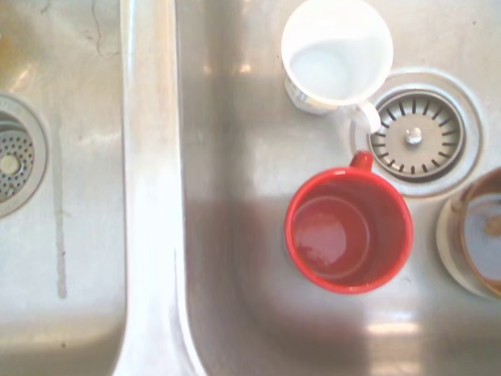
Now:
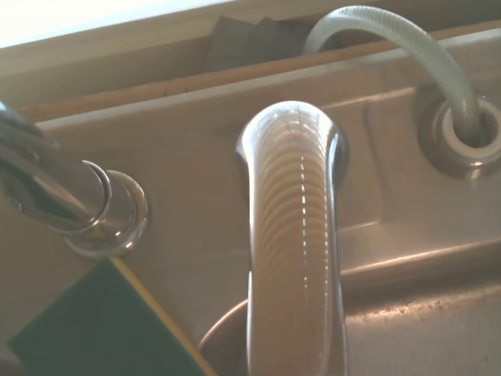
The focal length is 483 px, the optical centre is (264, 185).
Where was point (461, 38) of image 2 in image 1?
out of view
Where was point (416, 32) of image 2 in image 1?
out of view
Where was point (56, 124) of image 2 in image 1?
out of view
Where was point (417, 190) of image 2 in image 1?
out of view
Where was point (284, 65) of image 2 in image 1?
out of view
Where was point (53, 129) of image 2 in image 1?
out of view
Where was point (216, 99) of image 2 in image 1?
out of view
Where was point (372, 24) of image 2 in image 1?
out of view
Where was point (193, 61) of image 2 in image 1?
out of view
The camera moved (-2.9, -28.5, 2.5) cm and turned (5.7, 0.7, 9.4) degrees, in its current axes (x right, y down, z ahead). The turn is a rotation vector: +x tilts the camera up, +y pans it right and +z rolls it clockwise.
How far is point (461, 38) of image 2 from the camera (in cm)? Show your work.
In image 1: out of view, so can't triangulate
Depth ≈ 29.0 cm
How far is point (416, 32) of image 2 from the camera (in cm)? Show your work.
In image 1: out of view, so can't triangulate
Depth ≈ 25.5 cm
